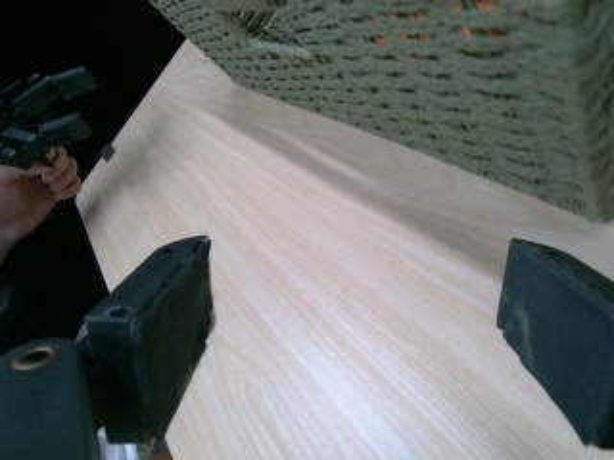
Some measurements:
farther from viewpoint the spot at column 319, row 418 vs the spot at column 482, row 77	spot at column 319, row 418
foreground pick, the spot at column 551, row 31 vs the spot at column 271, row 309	spot at column 551, row 31
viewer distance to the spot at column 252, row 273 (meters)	0.30
